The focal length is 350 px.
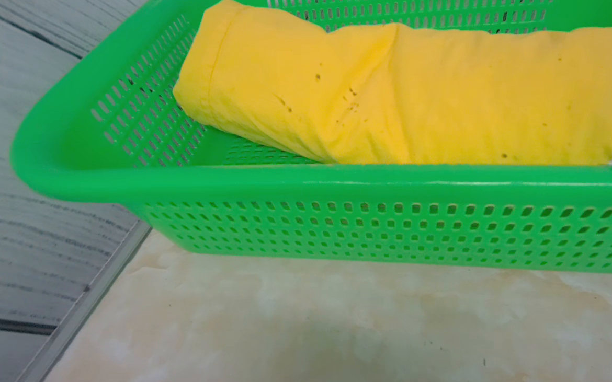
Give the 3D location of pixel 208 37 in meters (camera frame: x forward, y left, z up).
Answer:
(0.247, 0.065, 0.097)

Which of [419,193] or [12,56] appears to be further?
[12,56]

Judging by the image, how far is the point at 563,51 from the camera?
6.97 inches

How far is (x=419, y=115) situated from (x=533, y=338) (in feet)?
0.398

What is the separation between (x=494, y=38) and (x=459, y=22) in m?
0.122

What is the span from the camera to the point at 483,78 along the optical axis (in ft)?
0.613

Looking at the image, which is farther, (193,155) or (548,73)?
(193,155)

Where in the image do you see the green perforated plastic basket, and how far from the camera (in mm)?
[367, 233], 174 mm

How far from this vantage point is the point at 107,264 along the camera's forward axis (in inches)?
11.28

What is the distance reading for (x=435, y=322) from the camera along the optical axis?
17.6 cm

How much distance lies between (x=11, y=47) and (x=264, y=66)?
0.163m

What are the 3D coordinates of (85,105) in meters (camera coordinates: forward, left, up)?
(0.212, 0.125, 0.046)

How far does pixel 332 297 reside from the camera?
196 mm

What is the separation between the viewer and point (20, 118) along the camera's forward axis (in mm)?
245

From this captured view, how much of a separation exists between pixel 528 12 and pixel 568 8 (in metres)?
0.029

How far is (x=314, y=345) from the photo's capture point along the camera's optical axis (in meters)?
0.181

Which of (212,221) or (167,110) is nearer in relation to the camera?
(212,221)

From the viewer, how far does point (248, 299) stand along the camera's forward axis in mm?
206
